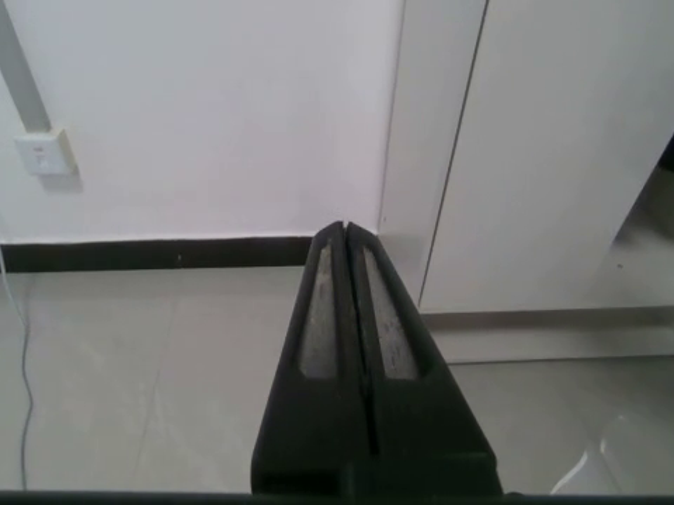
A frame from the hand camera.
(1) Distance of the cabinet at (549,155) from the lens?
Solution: Around 45.9 cm.
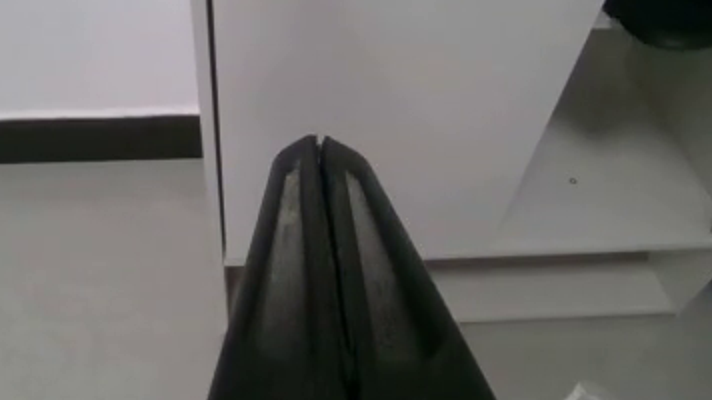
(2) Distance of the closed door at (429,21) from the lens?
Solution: Around 35.4 cm.
